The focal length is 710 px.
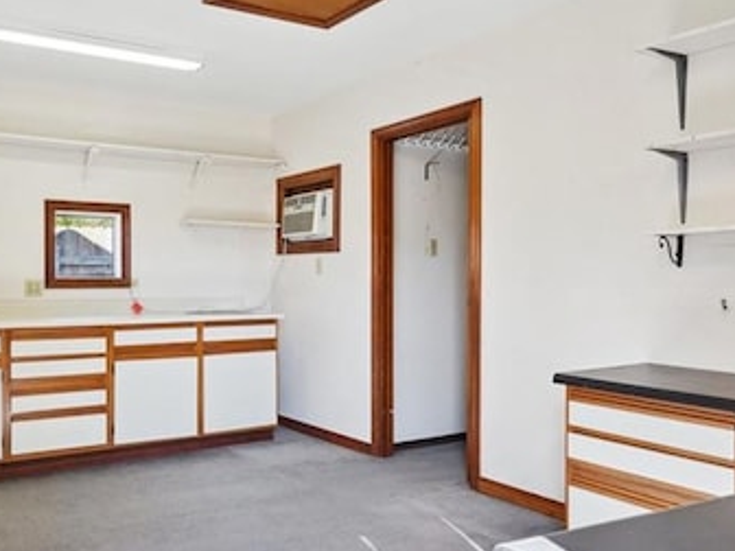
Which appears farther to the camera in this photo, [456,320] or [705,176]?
[456,320]

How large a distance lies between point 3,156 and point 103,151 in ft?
2.24

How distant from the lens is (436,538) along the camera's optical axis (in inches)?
127

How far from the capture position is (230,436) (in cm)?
483

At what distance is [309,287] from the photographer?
5351 mm

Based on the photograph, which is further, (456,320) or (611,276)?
(456,320)

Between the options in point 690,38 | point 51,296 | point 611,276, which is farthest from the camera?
point 51,296

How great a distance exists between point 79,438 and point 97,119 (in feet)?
7.39

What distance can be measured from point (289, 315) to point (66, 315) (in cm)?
170

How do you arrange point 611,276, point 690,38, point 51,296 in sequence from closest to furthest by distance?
point 690,38 → point 611,276 → point 51,296

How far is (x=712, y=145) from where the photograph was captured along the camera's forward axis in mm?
2988

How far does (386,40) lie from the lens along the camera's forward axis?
4085mm

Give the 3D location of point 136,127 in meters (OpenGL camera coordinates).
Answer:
(-1.71, 1.09, -5.04)

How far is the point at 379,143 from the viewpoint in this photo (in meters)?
4.73

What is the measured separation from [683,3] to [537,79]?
0.74m

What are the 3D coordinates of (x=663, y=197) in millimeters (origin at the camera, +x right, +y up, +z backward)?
(1200, 322, -3205)

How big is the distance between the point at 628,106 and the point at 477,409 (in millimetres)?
1712

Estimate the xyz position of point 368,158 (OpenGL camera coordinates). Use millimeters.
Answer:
(-17, 778, -4800)

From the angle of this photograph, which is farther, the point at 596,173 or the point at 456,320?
the point at 456,320

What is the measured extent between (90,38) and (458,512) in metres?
3.12

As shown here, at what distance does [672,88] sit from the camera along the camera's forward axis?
3.18 meters

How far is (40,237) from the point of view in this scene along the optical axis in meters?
4.59

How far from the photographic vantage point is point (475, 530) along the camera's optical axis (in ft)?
11.0
